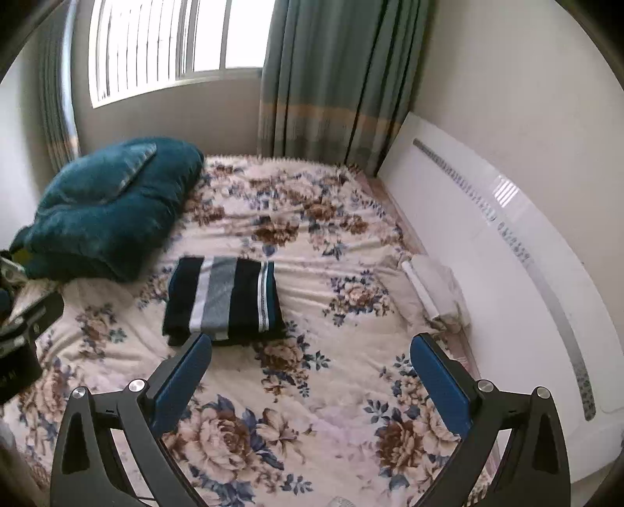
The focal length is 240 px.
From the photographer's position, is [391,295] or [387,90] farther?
[387,90]

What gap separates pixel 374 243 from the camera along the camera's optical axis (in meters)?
0.86

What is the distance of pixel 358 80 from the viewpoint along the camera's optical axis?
999 millimetres

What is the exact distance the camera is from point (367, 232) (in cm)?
89.0

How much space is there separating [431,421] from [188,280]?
726 millimetres

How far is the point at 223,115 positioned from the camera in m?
1.16

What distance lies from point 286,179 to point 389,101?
0.77 meters

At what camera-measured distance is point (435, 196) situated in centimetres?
88.6

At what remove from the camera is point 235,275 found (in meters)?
0.60

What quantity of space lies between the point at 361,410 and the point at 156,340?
21.33 inches

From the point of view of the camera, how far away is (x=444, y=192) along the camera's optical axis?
83.4 centimetres

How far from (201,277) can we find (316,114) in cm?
109.5

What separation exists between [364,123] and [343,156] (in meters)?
0.26

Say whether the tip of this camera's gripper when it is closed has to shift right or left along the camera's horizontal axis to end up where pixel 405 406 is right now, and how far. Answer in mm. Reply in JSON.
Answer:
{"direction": "right", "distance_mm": 237}

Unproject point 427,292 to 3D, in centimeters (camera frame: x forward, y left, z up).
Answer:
(64.0, -34.7, -8.4)

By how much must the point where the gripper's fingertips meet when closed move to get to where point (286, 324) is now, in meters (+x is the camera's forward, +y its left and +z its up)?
(0.479, 0.060, -0.121)

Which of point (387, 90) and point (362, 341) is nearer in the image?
point (362, 341)

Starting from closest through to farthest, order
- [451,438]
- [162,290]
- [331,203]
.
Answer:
[451,438] < [162,290] < [331,203]

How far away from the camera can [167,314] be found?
0.49 meters

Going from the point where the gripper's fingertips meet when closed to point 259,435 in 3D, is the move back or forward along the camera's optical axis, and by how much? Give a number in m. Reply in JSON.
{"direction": "forward", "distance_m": 0.282}

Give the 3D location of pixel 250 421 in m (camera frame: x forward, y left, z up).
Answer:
(0.430, 0.128, -0.344)

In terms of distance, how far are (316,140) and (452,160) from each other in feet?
2.60

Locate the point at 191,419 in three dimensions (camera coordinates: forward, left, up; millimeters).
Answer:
(399, 261, -343)

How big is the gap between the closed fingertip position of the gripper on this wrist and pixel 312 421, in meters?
0.45

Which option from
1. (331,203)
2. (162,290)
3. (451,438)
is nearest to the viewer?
(451,438)

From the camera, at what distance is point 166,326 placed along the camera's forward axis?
47.4 centimetres

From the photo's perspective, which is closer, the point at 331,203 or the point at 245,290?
the point at 245,290
